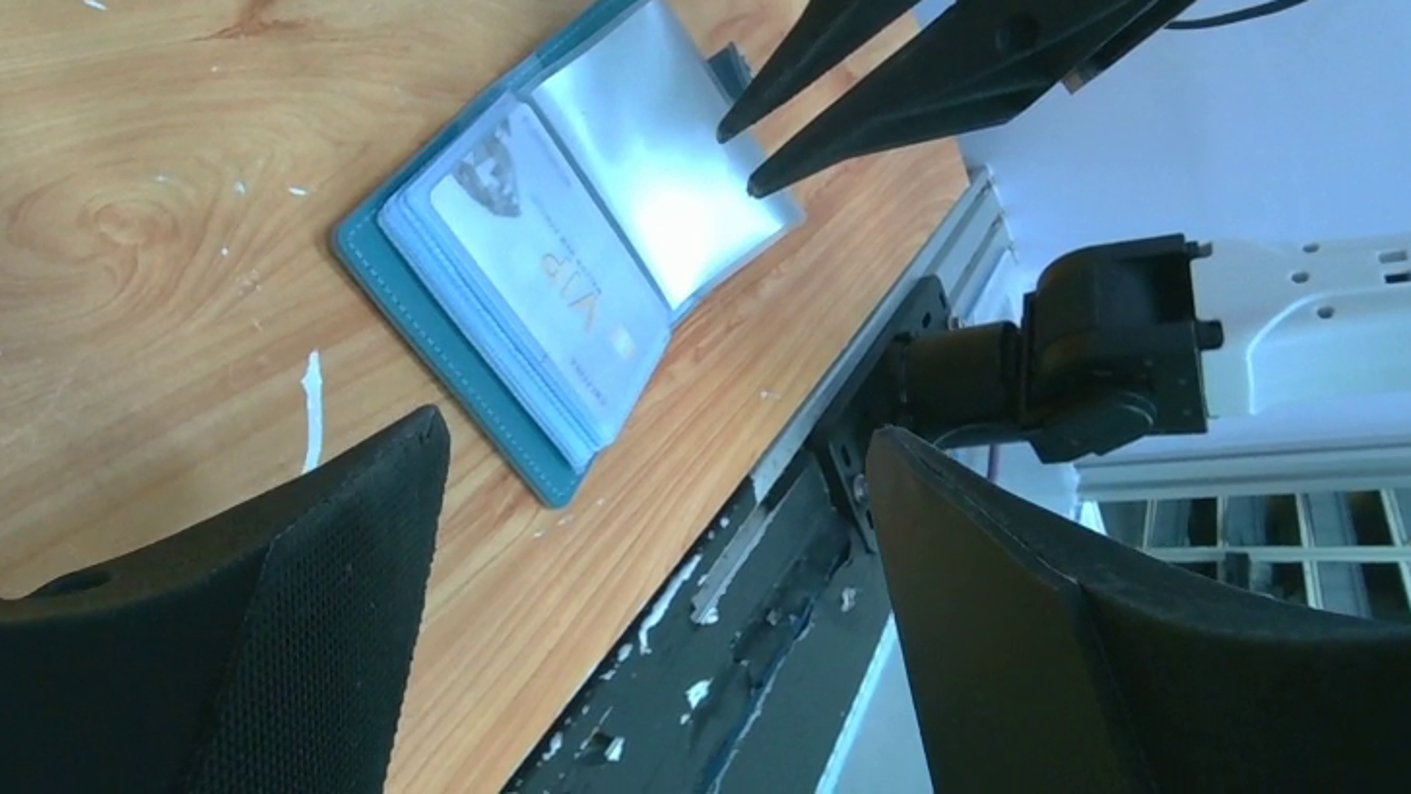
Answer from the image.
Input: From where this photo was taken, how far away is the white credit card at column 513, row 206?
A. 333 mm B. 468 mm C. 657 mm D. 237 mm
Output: D
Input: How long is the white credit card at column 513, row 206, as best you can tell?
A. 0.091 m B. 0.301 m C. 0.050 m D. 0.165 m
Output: A
